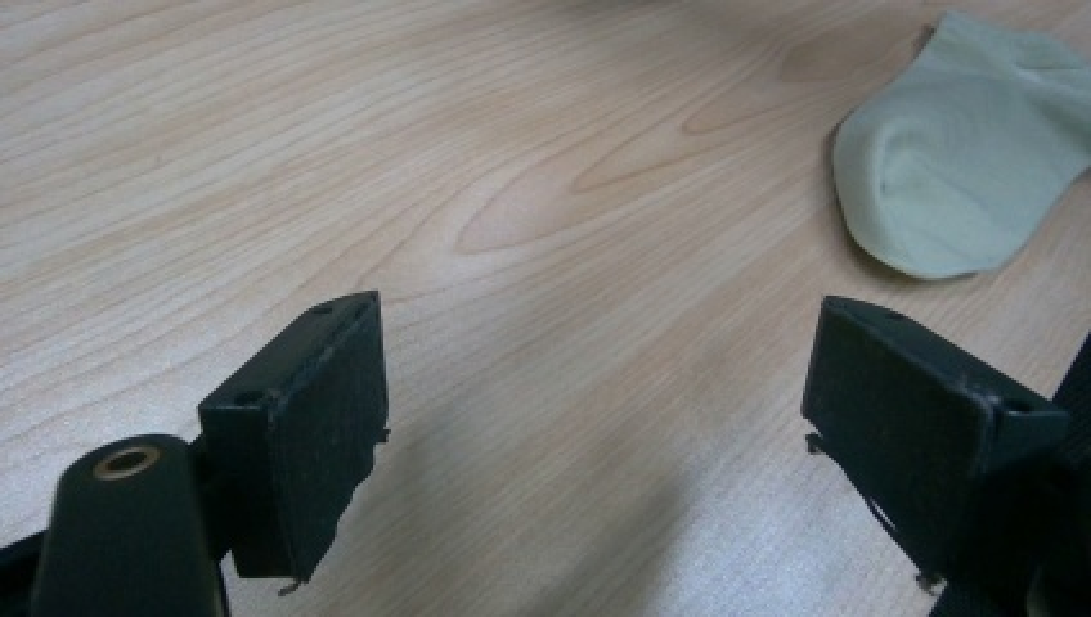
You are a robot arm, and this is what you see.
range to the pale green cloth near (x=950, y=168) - 188 millimetres
